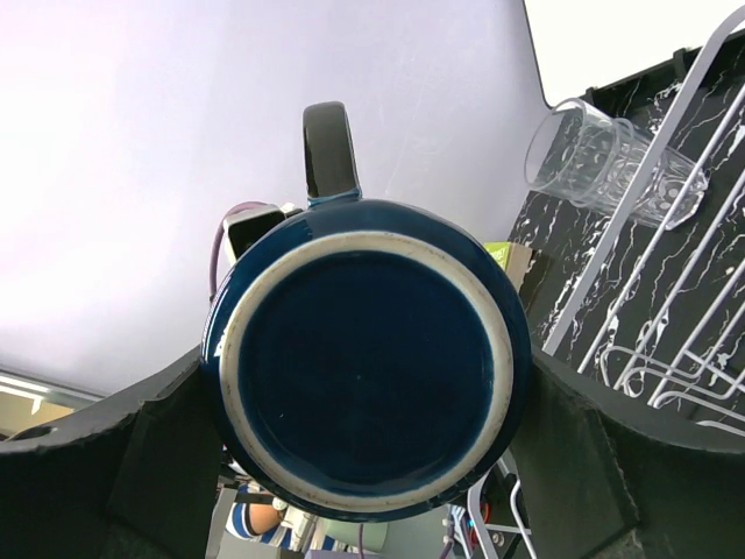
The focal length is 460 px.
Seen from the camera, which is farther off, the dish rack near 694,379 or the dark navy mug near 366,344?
the dish rack
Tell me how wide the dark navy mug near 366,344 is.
3.1 in
